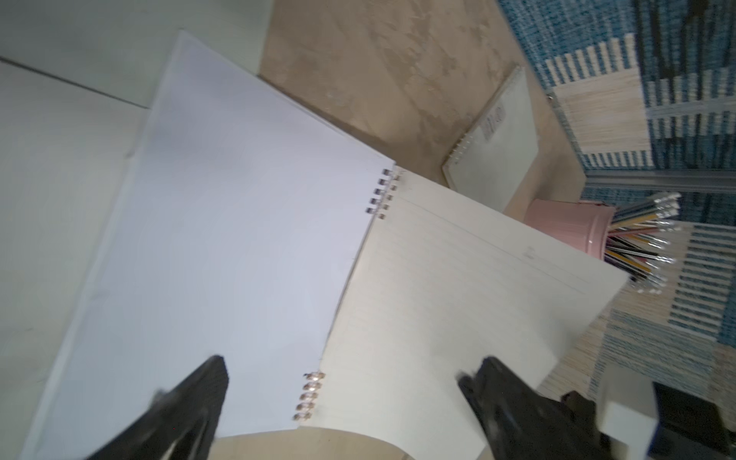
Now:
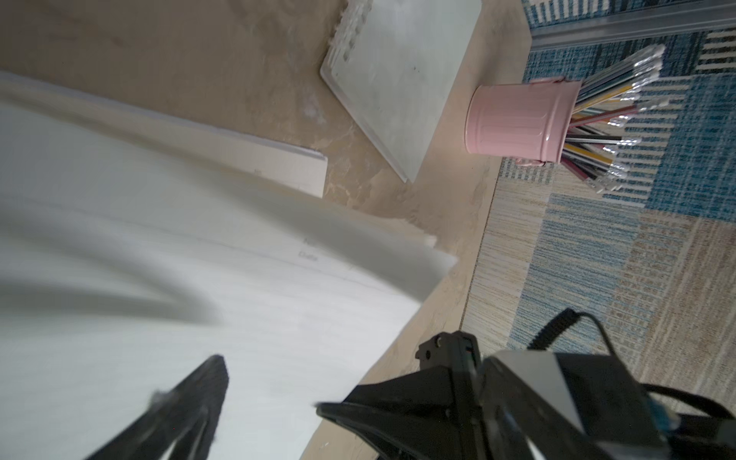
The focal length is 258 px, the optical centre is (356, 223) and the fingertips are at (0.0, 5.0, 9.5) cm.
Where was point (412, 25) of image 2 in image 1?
[492, 154]
